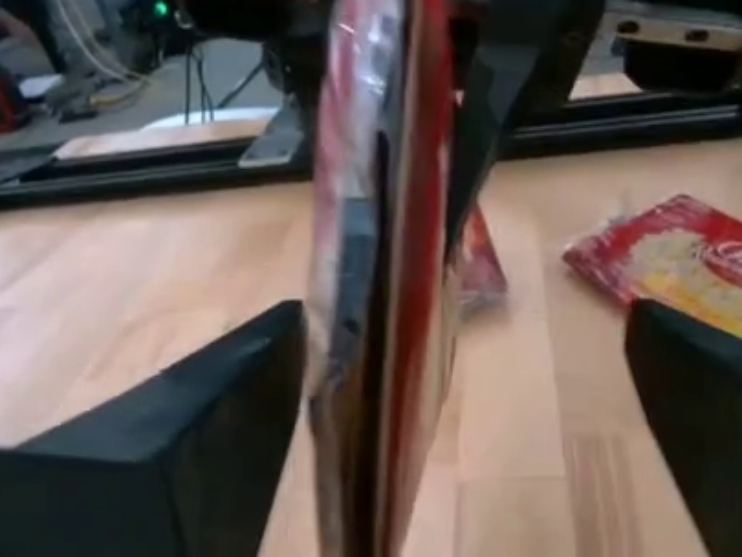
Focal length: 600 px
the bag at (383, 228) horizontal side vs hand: Left
